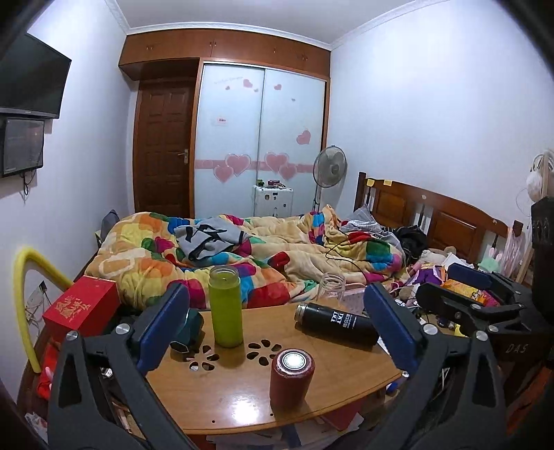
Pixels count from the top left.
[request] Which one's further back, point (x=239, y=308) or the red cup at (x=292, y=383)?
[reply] point (x=239, y=308)
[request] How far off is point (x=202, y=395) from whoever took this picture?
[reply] 26.9 centimetres
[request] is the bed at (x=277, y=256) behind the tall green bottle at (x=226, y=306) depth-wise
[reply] yes
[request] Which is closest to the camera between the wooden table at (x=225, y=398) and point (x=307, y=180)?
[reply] the wooden table at (x=225, y=398)
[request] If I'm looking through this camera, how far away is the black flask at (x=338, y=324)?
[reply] 43.0 centimetres
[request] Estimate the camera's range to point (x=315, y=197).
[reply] 236.7 centimetres
